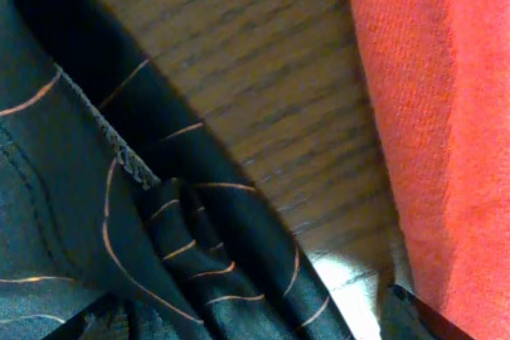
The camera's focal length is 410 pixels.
Q1. Exercise: find the lateral displacement from the fingertips to the patterned fabric seen at x=18, y=218.
A1. 1.9 in to the left

Q2. What's the range from the camera to the patterned fabric seen at x=18, y=218?
A2. 3.3 in

